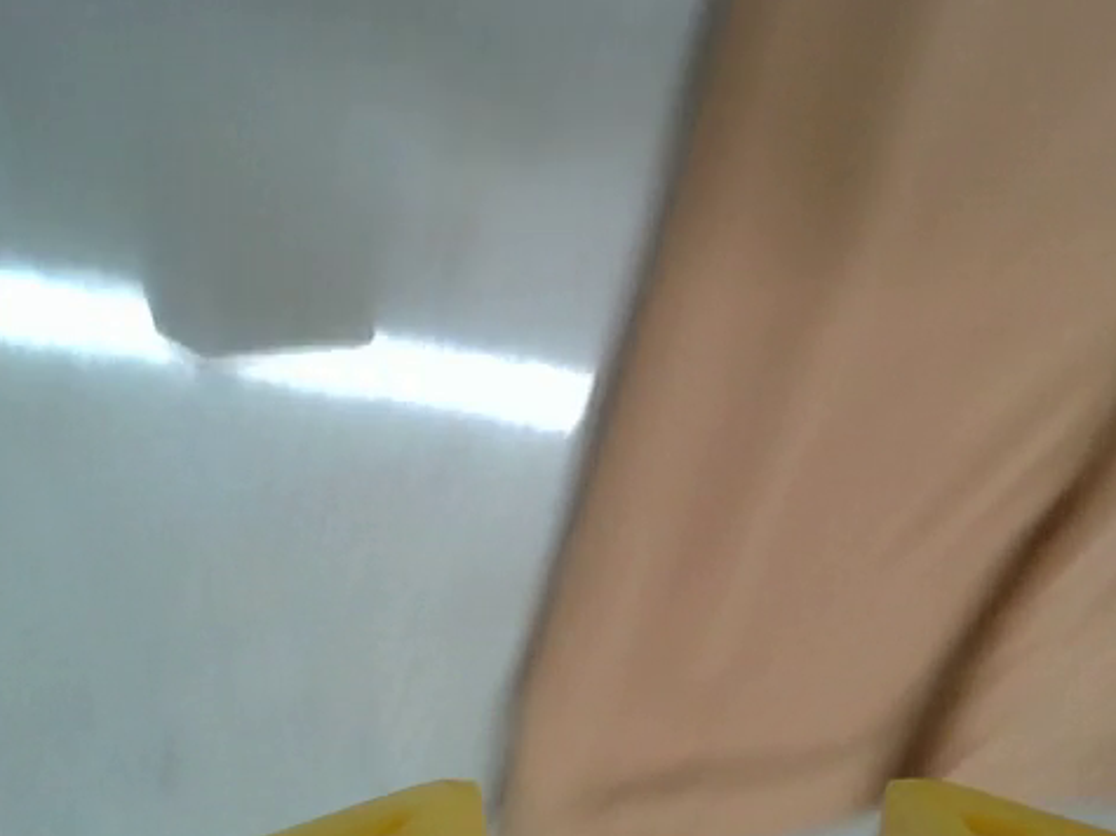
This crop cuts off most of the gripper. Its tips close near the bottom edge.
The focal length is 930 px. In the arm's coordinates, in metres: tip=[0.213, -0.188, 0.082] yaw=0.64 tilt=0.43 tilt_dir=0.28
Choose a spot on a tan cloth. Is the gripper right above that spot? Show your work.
Tan cloth: pixel (987, 146)
Where the gripper would land: (512, 487)
Offset right in the image ≈ 0.076 m
Offset up in the image ≈ 0.044 m
Image right, in the arm's axes = (cos(yaw), sin(yaw)) = (cos(0.64), sin(0.64)) = (0.802, 0.597)
Image up, in the arm's axes = (-sin(yaw), cos(yaw)) = (-0.597, 0.802)
Move = offset right * image right + offset up * image up = 0.076 * (0.802, 0.597) + 0.044 * (-0.597, 0.802) = (0.035, 0.081) m
Goal = tip + move = (0.213, -0.188) + (0.035, 0.081) = (0.248, -0.107) m
Distance to move = sqrt(0.035^2 + 0.081^2) = 0.088 m
Lined up (within 0.02 m)? 0.088 >= 0.02, so no
